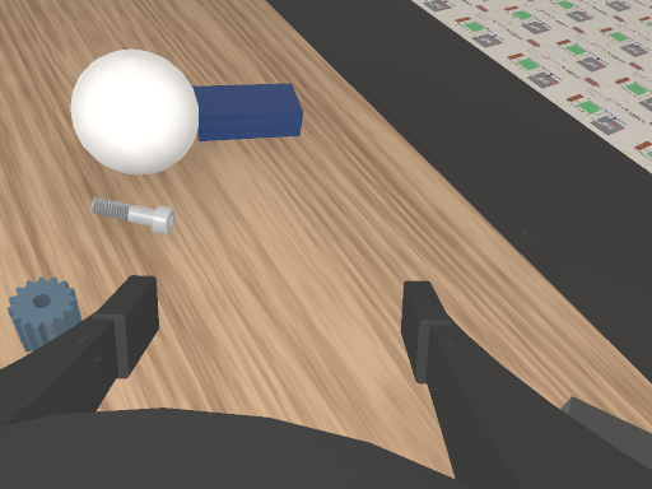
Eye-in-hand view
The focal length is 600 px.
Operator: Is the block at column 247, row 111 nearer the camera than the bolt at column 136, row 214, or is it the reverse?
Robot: That would be the bolt.
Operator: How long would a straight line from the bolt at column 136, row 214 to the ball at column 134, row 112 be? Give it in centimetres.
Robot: 4.4 centimetres
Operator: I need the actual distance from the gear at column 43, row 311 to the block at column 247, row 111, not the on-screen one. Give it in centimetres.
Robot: Looks like 15.1 centimetres.
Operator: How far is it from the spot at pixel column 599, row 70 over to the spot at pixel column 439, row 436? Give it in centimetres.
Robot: Just about 213.9 centimetres.
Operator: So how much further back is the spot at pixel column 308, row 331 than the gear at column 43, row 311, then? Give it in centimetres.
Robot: Close to 3.6 centimetres.
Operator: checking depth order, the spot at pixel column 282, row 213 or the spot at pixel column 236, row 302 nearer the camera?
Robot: That would be the spot at pixel column 236, row 302.
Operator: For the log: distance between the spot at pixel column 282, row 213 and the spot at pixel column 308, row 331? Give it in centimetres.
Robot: Roughly 6.9 centimetres.
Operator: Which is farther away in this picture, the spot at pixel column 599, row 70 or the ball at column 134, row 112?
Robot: The spot at pixel column 599, row 70 is further.
